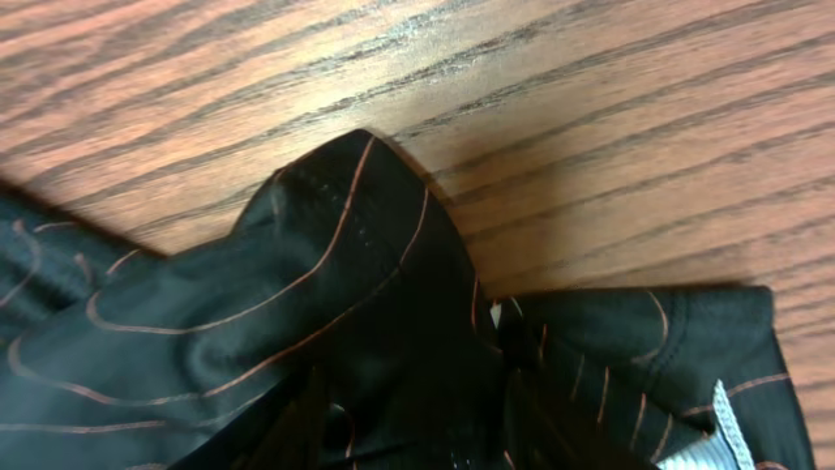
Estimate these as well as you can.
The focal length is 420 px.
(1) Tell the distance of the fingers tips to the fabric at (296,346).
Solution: About 1.1 inches.
